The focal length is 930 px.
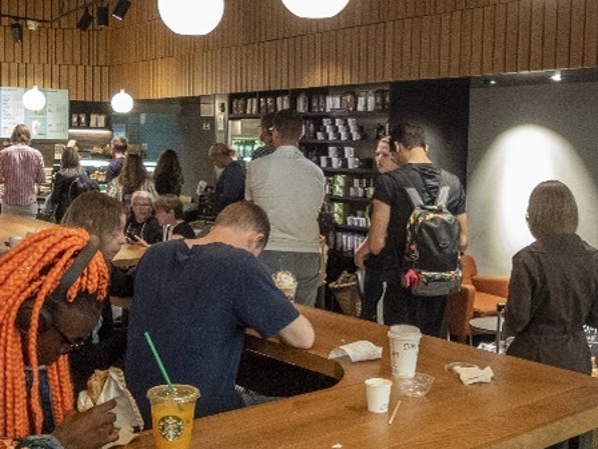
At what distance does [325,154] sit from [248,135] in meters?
1.81

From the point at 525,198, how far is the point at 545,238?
4.29m

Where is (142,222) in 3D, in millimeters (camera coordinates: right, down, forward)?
(-1155, -14, 6914)

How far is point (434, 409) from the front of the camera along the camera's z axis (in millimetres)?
2548

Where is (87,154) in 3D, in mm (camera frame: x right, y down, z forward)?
(-3465, -1147, 15409)

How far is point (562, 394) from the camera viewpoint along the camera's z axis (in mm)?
2737

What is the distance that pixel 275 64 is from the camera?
422 inches

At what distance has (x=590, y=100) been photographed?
7455 mm

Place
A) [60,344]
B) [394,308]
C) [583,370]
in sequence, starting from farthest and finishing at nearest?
[394,308], [583,370], [60,344]

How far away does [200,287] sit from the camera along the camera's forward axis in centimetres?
290

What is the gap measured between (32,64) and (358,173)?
7.75 meters

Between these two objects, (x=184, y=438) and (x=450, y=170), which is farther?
(x=450, y=170)

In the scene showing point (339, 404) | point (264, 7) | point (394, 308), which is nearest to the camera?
point (339, 404)

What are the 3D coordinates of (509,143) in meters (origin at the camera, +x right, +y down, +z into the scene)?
(1.84, -0.71, 8.15)

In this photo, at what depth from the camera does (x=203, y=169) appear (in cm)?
1337

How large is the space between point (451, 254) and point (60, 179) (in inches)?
256

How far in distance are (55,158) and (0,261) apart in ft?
45.7

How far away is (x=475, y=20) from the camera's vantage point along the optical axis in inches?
308

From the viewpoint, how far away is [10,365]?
1.94 metres

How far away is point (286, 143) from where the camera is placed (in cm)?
541

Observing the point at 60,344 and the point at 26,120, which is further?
the point at 26,120

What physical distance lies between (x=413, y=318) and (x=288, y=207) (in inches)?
36.9

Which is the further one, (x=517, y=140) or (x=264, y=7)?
(x=264, y=7)
